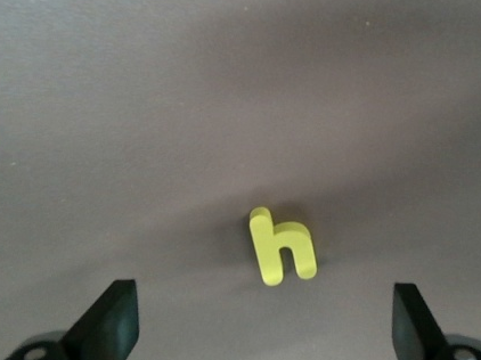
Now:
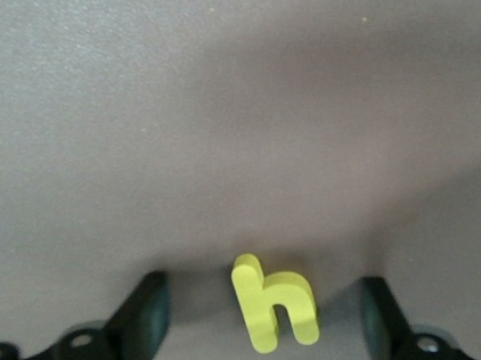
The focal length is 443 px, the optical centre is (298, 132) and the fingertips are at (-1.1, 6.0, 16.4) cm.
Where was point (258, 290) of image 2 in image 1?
[270, 236]
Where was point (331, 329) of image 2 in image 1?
[326, 266]
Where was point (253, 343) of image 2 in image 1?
[264, 276]
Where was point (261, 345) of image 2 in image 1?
[269, 279]
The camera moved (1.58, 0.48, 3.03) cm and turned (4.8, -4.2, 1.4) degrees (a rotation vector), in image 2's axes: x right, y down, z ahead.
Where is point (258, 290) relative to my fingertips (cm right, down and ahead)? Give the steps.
In image 1: (270, 236)
Lens distortion: small
Corrected for the turn = (270, 236) rotated by (-4.8, 4.2, -1.4) degrees = (305, 276)
Parallax in x = 305 - 258 = 47 px
Pixels from centre = 305 - 298 = 7 px
Depth = (focal length * move right - pixels from centre * move ahead) / parallax = (443 * 1.58 - 7 * 3.03) / 47 = (699.94 - 21.21) / 47 = 678.73 / 47 = 14.4 cm
Right of the camera = (x - centre x) * depth / focal length = (258 - 298) * 14.4 / 443 = -1.3 cm
Down from the camera = (y - centre y) * depth / focal length = (290 - 132) * 14.4 / 443 = 5.1 cm
Offset = (right, down, depth) - fingertips = (-1.3, 5.1, 14.4) - (-1.1, 6.0, 16.4) = (-0.2, -0.9, -2.0) cm
Is that point where the fingertips would close? maybe
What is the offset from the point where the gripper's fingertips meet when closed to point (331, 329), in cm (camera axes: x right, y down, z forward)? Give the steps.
In image 1: (326, 266)
Lens distortion: small
Corrected for the turn = (326, 266) rotated by (-4.8, 4.2, -1.4) degrees = (364, 308)
Parallax in x = 364 - 331 = 33 px
Pixels from centre = 364 - 298 = 66 px
Depth = (focal length * move right - pixels from centre * move ahead) / parallax = (443 * 1.58 - 66 * 3.03) / 33 = (699.94 - 199.98) / 33 = 499.96 / 33 = 15.2 cm
Right of the camera = (x - centre x) * depth / focal length = (331 - 298) * 15.2 / 443 = 1.1 cm
Down from the camera = (y - centre y) * depth / focal length = (329 - 132) * 15.2 / 443 = 6.8 cm
Offset = (right, down, depth) - fingertips = (1.1, 6.8, 15.2) - (-1.1, 6.0, 16.4) = (2.2, 0.8, -1.2) cm
Is that point where the fingertips would close? maybe
